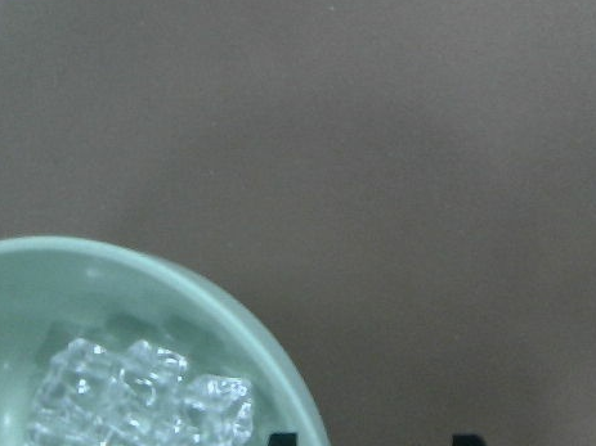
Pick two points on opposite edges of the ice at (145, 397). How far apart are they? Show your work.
Physical size ≈ 6.6 cm
Edge pixels: (35, 397), (251, 397)
Size in pixels = 251 − 35 = 216 px
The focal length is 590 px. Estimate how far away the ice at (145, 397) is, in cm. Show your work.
Distance from the camera = focal length × physical size ÷ size in pixels = 590 × 6.6 ÷ 216 = 18.0 cm
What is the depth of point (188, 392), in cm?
17.3
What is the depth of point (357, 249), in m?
0.18
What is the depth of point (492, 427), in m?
0.17
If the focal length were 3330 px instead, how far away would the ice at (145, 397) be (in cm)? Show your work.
Distance from the camera = focal length × physical size ÷ size in pixels = 3330 × 6.6 ÷ 216 = 101.8 cm
